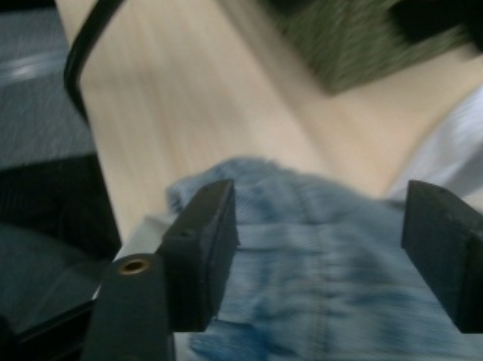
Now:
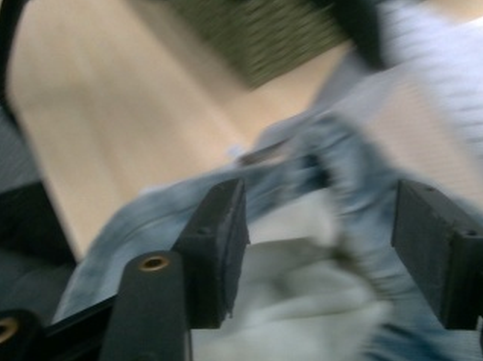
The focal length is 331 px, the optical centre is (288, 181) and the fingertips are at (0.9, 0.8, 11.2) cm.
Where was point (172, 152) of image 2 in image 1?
[234, 147]
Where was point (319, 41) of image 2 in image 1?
[412, 53]
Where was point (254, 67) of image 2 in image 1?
[339, 73]
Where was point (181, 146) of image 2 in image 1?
[244, 142]
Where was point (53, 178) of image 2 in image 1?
[106, 157]
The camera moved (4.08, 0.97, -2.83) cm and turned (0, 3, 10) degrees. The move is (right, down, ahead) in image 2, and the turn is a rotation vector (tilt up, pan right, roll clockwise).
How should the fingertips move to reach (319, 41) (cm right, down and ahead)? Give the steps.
Same point in image 1: (412, 53)
Lens distortion: small
Corrected for the turn = (412, 53) rotated by (0, -3, -10) degrees = (369, 37)
Disparity in x = 369 - 319 = 50 px
Pixels from centre = 369 - 288 = 81 px
Depth = (focal length * move right - pixels from centre * move ahead) / disparity = (331 * 4.08 - 81 * (-2.83)) / 50 = (1350.48 - (-229.23)) / 50 = 1579.71 / 50 = 31.6 cm
Right of the camera = (x - centre x) * depth / focal length = (319 - 288) * 31.6 / 331 = 3.0 cm
Down from the camera = (y - centre y) * depth / focal length = (41 - 181) * 31.6 / 331 = -13.4 cm
From the fingertips = (right, down, depth) - fingertips = (3.0, -13.4, 31.6) - (0.9, 0.8, 11.2) = (2.1, -14.2, 20.4) cm
Between the fingers? no
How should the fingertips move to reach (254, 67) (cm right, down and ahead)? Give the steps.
Same point in image 1: (339, 73)
Lens distortion: small
Corrected for the turn = (339, 73) rotated by (0, -3, -10) degrees = (302, 68)
Disparity in x = 302 - 254 = 48 px
Pixels from centre = 302 - 288 = 14 px
Depth = (focal length * move right - pixels from centre * move ahead) / disparity = (331 * 4.08 - 14 * (-2.83)) / 48 = (1350.48 - (-39.62)) / 48 = 1390.1 / 48 = 29.0 cm
Right of the camera = (x - centre x) * depth / focal length = (254 - 288) * 29.0 / 331 = -3.0 cm
Down from the camera = (y - centre y) * depth / focal length = (67 - 181) * 29.0 / 331 = -10.0 cm
From the fingertips = (right, down, depth) - fingertips = (-3.0, -10.0, 29.0) - (0.9, 0.8, 11.2) = (-3.9, -10.8, 17.8) cm
Between the fingers? no
